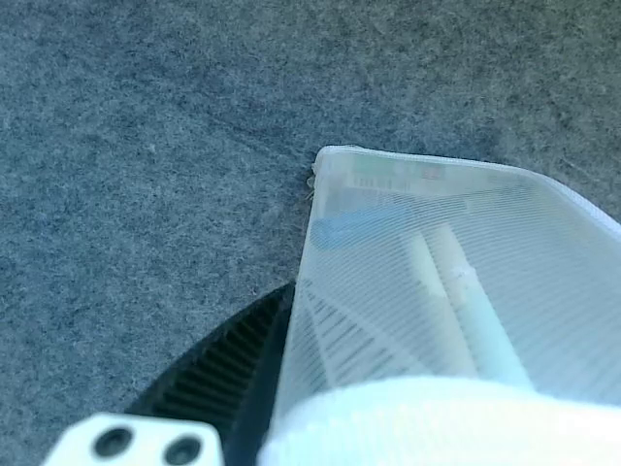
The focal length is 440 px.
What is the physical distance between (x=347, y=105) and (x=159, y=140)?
9.7 centimetres

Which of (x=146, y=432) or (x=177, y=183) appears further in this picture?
(x=177, y=183)

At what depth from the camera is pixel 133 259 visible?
22.1 cm

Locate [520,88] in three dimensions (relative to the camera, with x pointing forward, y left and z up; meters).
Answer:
(0.231, -0.108, 0.081)

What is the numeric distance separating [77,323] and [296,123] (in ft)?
0.49

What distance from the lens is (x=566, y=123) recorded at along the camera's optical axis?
23.2cm

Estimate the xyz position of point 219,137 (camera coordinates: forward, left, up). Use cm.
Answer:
(22.3, 4.8, 5.3)

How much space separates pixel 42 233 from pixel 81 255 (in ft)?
0.07

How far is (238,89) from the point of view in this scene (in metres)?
0.22

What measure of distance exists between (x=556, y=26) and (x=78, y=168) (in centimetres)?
25.8

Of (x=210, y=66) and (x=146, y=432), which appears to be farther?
(x=210, y=66)

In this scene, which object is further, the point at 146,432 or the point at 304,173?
the point at 304,173

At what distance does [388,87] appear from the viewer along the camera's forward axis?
0.745 ft

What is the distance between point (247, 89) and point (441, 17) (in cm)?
10.7

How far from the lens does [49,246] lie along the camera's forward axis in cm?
21.8

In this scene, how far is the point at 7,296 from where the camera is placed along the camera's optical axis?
0.22 m

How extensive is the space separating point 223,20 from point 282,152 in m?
0.07

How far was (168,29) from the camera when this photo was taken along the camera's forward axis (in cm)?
22.2

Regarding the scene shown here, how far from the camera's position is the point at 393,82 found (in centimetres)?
22.7

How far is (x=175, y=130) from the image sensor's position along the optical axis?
0.22 meters

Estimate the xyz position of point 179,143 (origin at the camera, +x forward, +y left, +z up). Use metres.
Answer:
(0.222, 0.068, 0.050)
